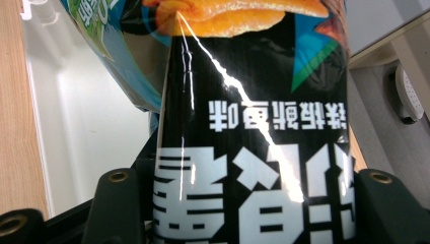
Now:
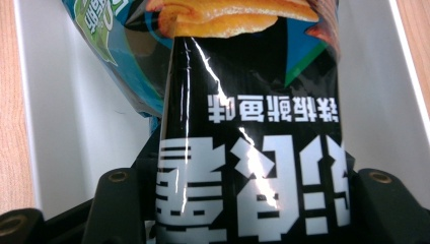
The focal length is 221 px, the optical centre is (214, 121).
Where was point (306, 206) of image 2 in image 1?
moved
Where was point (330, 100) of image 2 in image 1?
moved
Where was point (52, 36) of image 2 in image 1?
[48, 87]
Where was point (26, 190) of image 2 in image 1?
[32, 181]
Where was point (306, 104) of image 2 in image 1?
moved
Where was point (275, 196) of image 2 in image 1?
moved
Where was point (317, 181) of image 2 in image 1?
moved
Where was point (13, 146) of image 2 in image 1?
[23, 155]
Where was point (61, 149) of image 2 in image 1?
[56, 154]
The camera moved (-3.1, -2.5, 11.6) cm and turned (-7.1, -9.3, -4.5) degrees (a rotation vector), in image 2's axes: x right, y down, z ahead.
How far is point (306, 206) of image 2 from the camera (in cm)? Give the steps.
In image 1: it moved, so can't triangulate
Depth ≈ 6.0 cm
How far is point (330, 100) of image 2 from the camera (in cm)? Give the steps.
In image 1: it moved, so can't triangulate
Depth ≈ 6.3 cm
